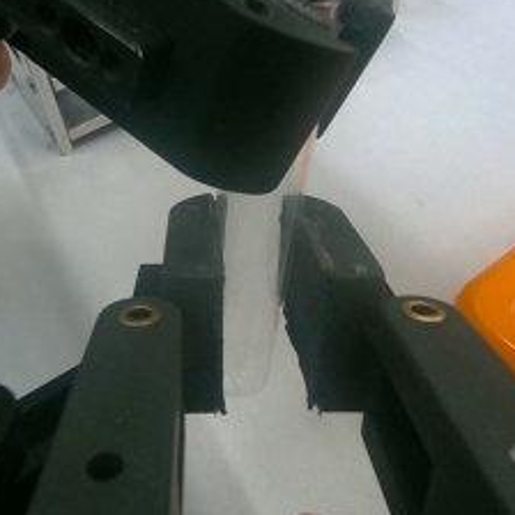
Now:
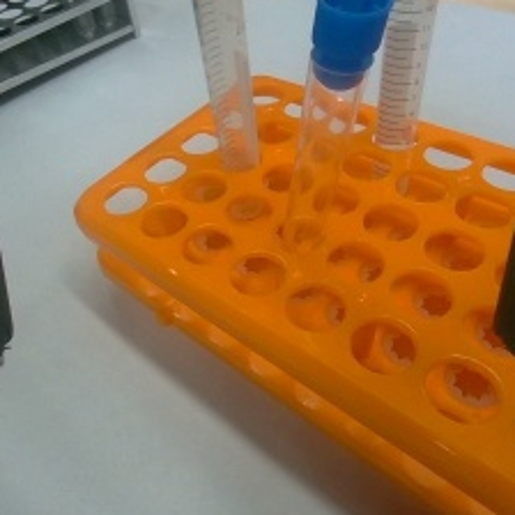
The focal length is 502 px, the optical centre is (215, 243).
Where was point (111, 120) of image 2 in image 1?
[377, 135]
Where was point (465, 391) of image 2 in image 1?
out of view
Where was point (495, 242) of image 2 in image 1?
out of view
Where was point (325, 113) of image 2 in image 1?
out of view
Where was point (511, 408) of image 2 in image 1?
out of view
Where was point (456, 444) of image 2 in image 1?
out of view
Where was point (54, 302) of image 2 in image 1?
hidden
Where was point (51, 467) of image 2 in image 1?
out of view
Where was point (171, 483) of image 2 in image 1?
out of view
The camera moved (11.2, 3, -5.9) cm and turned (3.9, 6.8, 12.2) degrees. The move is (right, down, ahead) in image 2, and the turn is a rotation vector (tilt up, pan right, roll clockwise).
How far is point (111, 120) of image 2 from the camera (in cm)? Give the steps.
Same point in image 1: (377, 135)
Lens distortion: small
Without the rotation = (377, 135) rotated by (-3.9, -6.8, -12.2) degrees = (290, 148)
Parallax in x = 290 - 111 = 179 px
Pixels from centre = 290 - 215 = 75 px
Depth = (focal length * move right - pixels from centre * move ahead) / parallax = (502 * 11.2 - 75 * (-5.9)) / 179 = (5622.4 - (-442.5)) / 179 = 6064.9 / 179 = 33.9 cm
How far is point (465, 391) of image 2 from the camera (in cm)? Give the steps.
Same point in image 1: out of view, so can't triangulate
Depth by eye: about 13.3 cm
